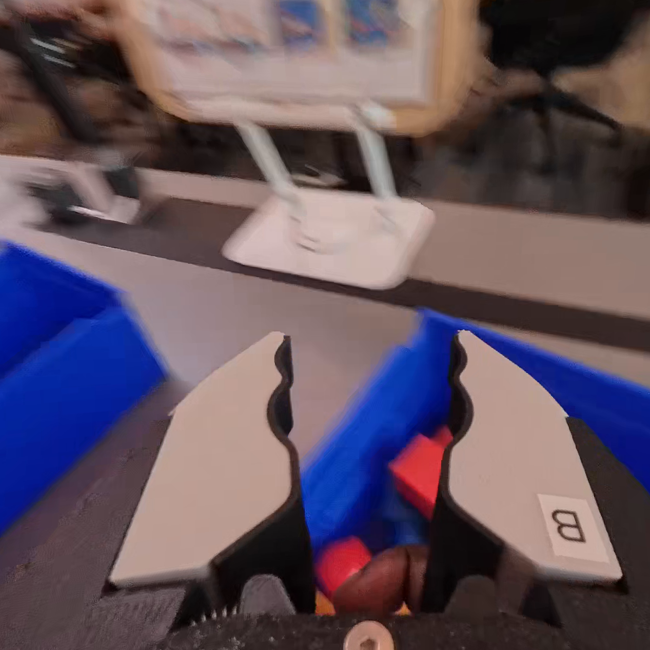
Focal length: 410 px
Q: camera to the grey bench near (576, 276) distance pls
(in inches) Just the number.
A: 15.9
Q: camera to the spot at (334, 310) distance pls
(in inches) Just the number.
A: 17.5
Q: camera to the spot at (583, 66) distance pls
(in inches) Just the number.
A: 60.1
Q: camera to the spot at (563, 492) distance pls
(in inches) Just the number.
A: 2.6
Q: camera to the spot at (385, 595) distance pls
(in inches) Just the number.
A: 7.2
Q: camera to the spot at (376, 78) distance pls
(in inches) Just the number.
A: 14.0
